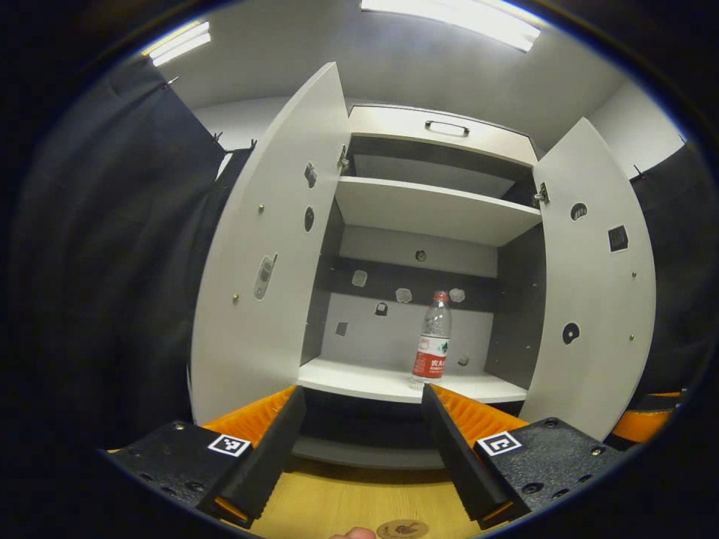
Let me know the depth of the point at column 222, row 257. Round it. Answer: 17 centimeters
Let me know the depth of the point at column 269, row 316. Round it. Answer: 26 centimeters
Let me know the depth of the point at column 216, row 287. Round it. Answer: 17 centimeters
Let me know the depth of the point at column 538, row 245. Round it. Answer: 45 centimeters
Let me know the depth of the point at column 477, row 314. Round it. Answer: 64 centimeters
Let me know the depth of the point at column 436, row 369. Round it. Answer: 41 centimeters
